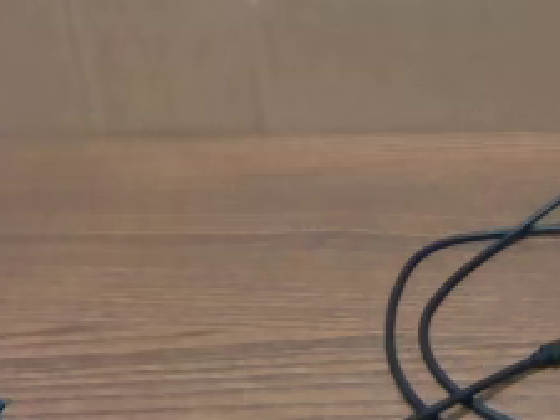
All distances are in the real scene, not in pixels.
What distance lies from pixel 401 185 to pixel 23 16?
0.339 metres

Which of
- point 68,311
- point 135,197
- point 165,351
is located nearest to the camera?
point 165,351

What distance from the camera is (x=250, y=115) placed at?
66.0cm

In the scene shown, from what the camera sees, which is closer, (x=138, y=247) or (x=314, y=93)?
(x=138, y=247)

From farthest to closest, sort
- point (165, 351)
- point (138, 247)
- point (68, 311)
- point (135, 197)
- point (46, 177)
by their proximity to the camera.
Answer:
point (46, 177) > point (135, 197) > point (138, 247) > point (68, 311) > point (165, 351)

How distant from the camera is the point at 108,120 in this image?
2.274 feet

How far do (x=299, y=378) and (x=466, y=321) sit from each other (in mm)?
90

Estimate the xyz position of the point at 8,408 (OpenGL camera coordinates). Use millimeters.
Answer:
(-124, -92, -404)

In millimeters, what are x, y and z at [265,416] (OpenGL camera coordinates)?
(-5, -92, -374)

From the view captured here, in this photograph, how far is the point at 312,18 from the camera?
0.609 m

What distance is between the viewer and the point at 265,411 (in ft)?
1.237

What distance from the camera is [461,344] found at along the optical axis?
0.395m

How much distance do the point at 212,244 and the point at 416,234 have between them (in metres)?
0.126

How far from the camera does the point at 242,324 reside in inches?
17.19

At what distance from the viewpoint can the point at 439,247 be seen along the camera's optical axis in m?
0.473

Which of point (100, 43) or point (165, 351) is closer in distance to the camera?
point (165, 351)

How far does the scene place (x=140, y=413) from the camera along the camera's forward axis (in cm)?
38.8

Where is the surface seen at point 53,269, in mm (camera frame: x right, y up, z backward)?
(-133, -35, -512)

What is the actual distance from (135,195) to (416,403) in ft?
0.963

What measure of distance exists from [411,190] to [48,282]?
23.4cm

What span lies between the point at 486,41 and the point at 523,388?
0.307 metres

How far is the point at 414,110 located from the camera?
2.043 feet
